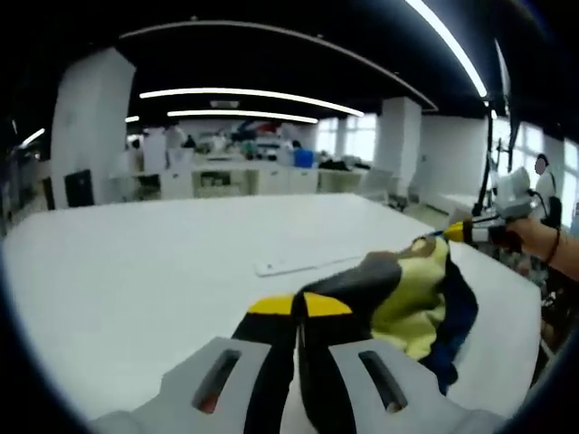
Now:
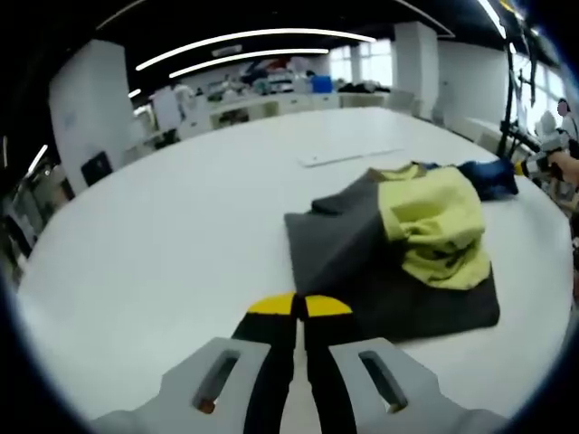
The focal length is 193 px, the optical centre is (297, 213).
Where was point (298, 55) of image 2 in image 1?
[288, 122]
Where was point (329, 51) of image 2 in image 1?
[318, 122]
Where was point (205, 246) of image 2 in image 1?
[162, 341]
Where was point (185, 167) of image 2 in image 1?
[154, 240]
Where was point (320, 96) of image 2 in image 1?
[300, 170]
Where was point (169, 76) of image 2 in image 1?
[167, 114]
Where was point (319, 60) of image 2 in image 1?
[307, 129]
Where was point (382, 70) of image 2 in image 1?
[365, 144]
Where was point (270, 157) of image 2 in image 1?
[231, 255]
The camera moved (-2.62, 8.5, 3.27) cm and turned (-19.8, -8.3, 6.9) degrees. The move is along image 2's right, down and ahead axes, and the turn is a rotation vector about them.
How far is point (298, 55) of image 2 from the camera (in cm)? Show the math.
Match in image 1: (288, 122)
Lens distortion: too large to triangulate
Estimated depth ≈ 454.2 cm
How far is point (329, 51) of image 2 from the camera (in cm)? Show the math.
Match in image 1: (318, 122)
Lens distortion: too large to triangulate
Estimated depth ≈ 457.9 cm
